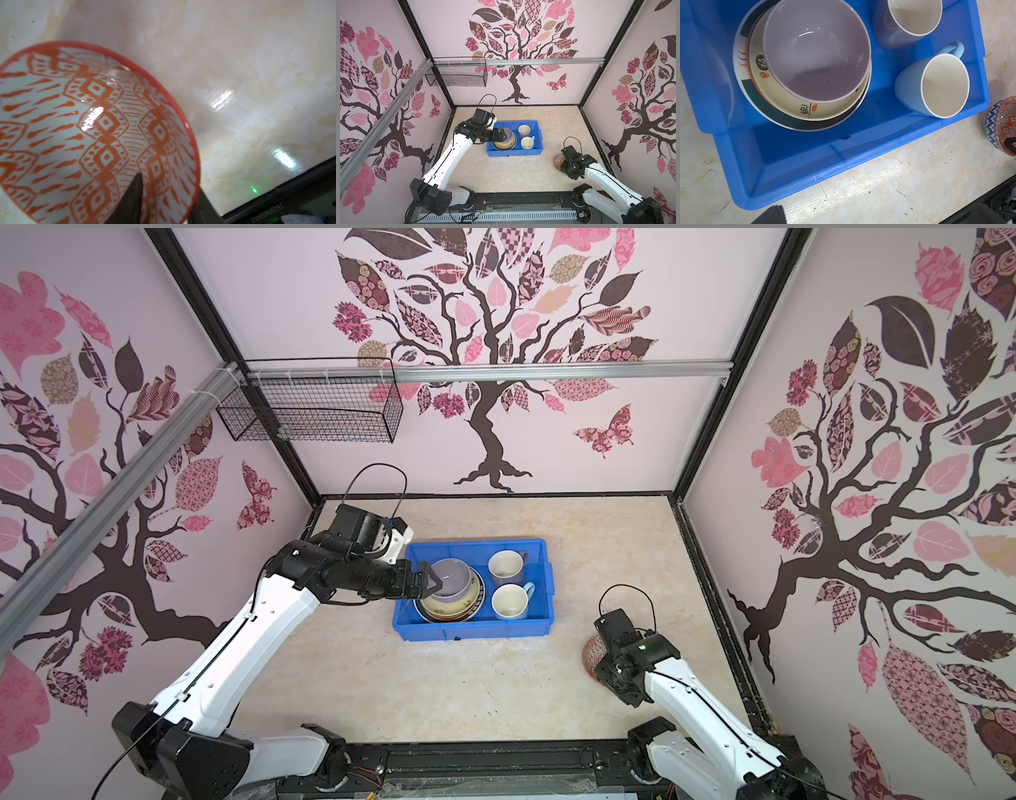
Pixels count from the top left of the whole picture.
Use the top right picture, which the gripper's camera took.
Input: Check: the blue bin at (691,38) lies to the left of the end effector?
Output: Yes
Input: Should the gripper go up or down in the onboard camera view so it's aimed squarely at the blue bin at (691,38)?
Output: Up
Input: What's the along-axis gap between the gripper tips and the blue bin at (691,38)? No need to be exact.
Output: Around 118 millimeters
